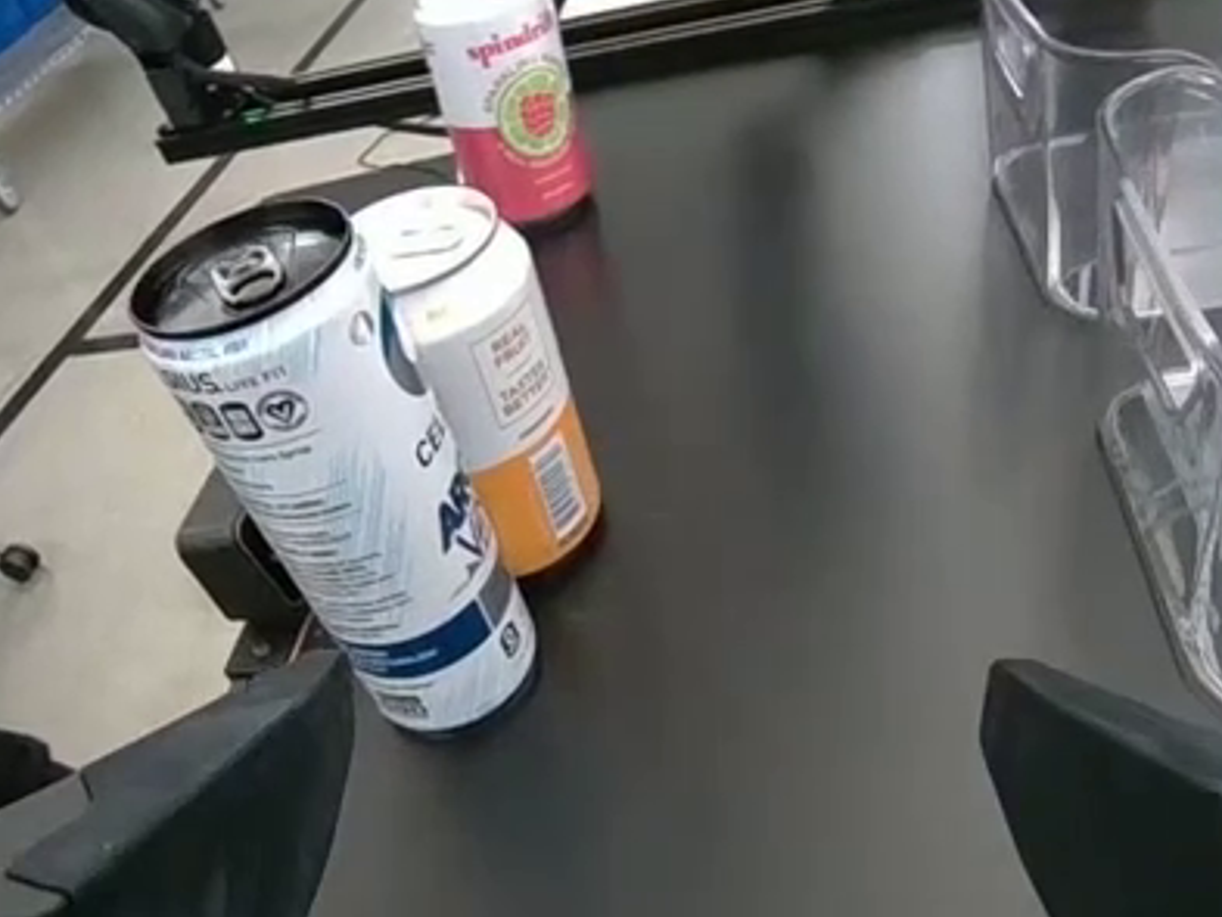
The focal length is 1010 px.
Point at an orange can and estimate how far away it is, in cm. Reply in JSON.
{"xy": [495, 383], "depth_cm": 30.3}
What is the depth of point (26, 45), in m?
3.933
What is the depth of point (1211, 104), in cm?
29.7
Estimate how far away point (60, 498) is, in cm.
213.4
